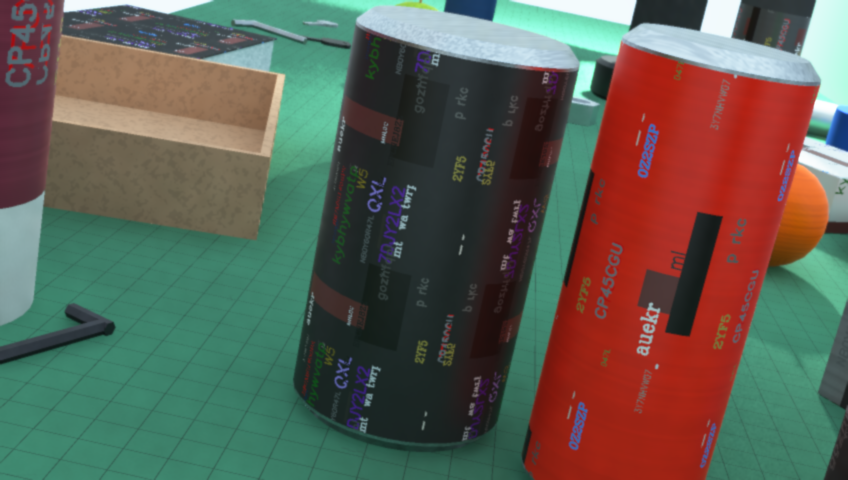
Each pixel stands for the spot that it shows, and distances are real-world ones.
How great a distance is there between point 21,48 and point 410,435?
0.162m

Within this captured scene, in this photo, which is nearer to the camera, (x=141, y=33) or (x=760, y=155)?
(x=760, y=155)

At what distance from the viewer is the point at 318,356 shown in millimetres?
349

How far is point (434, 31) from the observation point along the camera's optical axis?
1.034 feet

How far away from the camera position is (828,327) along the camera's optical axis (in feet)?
1.807

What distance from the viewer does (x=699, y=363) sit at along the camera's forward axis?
12.29 inches

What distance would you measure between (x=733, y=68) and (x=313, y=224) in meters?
0.291

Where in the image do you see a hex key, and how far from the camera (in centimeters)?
(269, 30), 109.9 centimeters

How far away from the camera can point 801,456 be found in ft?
1.317

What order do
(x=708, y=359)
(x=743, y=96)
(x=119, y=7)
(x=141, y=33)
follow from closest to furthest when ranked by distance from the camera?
(x=743, y=96) < (x=708, y=359) < (x=141, y=33) < (x=119, y=7)

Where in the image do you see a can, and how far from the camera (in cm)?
[430,225], 32.4 cm

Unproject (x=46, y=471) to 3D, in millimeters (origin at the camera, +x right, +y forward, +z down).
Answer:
(-96, 300, 59)

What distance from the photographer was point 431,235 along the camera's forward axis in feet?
1.067

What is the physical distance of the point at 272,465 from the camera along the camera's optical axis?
1.067 ft

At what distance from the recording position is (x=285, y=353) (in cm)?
40.0

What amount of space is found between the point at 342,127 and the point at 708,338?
0.118 metres

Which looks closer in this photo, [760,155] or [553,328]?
[760,155]

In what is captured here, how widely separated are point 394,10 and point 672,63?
0.090 m

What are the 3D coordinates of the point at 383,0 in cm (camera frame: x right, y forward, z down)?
(-5.5, 159.3, -32.3)
